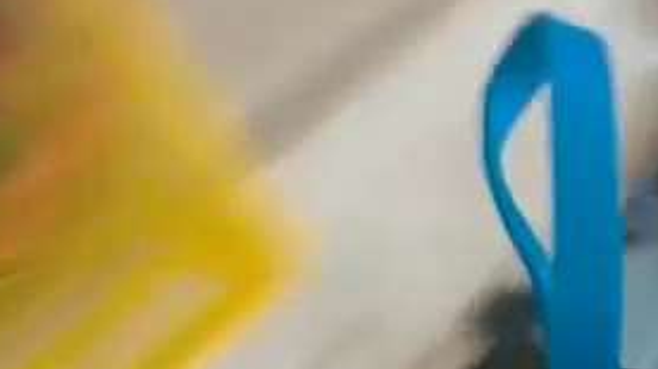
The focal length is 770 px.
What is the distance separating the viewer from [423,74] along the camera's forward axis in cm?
26.6

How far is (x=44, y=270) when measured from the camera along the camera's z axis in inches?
7.86

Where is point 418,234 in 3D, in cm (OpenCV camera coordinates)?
(3.3, 1.8, 28.1)

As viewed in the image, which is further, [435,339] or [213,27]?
[435,339]

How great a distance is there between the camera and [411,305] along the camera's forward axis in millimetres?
286

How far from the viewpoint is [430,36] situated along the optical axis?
0.265 m

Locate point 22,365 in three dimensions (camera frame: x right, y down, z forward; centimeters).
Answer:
(-7.1, 4.3, 19.6)

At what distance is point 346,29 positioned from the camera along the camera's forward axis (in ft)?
0.809

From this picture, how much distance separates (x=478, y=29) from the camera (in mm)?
276

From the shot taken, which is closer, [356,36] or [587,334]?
[587,334]

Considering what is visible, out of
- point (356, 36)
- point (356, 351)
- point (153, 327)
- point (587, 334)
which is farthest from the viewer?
point (356, 351)

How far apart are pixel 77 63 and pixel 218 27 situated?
1.68 inches

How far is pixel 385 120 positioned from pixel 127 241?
9.5cm

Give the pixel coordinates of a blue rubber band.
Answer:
[561,274]

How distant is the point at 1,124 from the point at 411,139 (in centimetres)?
13.0

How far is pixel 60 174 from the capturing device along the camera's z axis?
19.5 cm

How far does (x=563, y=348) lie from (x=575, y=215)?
1.3 cm

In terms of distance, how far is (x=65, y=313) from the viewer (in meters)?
0.202
